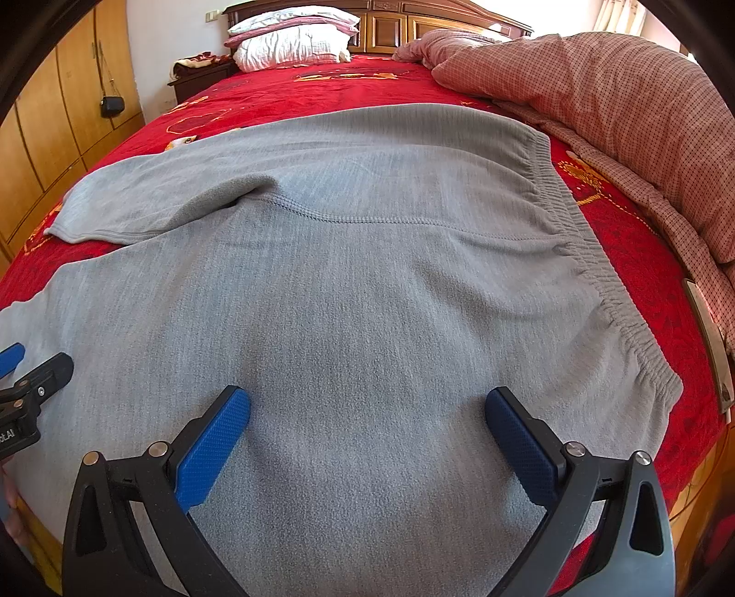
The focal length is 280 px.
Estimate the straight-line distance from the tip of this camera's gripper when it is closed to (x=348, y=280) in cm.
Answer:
5.0

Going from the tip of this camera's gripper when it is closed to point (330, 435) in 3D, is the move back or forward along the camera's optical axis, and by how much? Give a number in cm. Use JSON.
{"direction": "back", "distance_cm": 3.3}

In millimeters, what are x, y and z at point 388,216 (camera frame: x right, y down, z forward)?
(12, -54, 159)

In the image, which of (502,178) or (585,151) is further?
(585,151)

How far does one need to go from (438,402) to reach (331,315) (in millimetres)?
57

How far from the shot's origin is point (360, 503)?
0.267ft

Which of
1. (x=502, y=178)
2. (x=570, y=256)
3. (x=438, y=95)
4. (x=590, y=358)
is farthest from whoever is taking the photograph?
(x=438, y=95)

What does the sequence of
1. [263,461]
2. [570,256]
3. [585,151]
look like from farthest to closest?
[585,151] → [570,256] → [263,461]

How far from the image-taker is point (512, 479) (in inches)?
3.29

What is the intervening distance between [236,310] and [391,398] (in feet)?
0.253

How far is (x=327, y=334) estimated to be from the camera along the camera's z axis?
116 mm

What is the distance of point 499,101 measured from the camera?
459mm

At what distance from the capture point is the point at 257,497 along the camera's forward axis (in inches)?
3.17

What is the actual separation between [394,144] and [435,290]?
17.6 centimetres

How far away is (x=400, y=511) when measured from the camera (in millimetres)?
79

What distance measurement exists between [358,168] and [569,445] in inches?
7.95

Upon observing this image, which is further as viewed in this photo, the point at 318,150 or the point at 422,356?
the point at 318,150

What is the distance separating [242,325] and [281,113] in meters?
0.378

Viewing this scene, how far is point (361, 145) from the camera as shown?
0.228m

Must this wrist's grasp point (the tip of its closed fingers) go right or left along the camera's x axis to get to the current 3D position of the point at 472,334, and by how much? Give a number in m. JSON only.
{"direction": "right", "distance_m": 0.045}

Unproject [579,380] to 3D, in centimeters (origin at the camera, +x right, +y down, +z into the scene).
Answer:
(10.2, 3.5, 10.6)

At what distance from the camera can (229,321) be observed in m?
0.116

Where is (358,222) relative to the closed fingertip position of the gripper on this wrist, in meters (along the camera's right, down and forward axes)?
(-0.006, -0.084, 0.023)

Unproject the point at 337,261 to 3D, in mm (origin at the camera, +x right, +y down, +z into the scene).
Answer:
(-14, -23, 136)

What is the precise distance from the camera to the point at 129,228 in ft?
0.507

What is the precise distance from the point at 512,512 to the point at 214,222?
205mm

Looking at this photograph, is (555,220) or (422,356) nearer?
(422,356)
